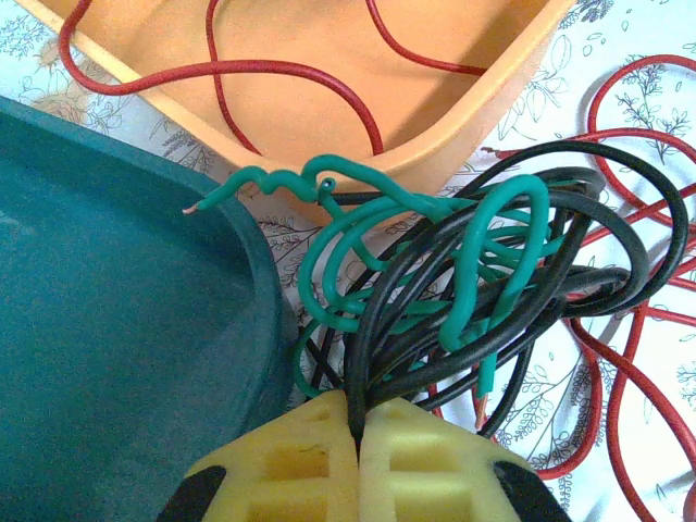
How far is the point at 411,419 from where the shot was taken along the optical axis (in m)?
0.077

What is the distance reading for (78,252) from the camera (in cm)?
19.3

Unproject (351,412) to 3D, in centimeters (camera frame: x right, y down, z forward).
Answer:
(0.0, 2.8, 7.8)

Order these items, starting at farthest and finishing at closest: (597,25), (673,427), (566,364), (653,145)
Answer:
(597,25)
(653,145)
(566,364)
(673,427)

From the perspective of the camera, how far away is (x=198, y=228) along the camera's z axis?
0.514 ft

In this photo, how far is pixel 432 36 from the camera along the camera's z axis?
20.2 cm

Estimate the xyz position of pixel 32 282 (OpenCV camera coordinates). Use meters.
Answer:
(-0.147, 0.009, 0.192)

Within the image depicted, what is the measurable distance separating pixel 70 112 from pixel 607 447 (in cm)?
29.3

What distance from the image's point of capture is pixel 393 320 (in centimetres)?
8.5

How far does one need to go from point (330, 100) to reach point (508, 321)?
6.20 inches

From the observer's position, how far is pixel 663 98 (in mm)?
176

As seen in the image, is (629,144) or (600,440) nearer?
(600,440)

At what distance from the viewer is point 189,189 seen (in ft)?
0.397

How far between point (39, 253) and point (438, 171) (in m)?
0.186

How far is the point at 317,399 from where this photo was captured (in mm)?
87

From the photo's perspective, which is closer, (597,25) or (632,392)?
(632,392)

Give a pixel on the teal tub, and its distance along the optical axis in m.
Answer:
[110,327], 0.178 m

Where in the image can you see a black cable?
[356, 375]

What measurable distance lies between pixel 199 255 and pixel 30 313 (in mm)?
83
